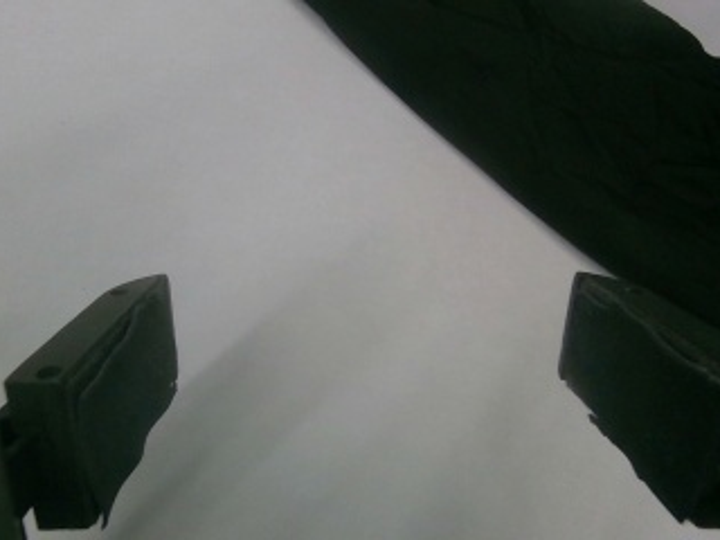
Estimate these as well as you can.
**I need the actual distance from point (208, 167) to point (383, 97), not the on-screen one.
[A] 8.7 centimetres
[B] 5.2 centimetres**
A

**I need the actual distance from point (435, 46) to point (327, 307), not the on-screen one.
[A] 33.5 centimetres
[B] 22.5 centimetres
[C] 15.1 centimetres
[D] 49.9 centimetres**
C

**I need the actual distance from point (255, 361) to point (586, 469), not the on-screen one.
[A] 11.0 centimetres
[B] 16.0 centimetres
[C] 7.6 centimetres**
A

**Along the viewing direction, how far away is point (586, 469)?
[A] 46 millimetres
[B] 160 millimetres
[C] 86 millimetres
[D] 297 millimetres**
B

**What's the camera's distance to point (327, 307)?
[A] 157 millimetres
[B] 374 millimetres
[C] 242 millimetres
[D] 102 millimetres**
A

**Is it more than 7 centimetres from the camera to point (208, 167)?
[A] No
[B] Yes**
B

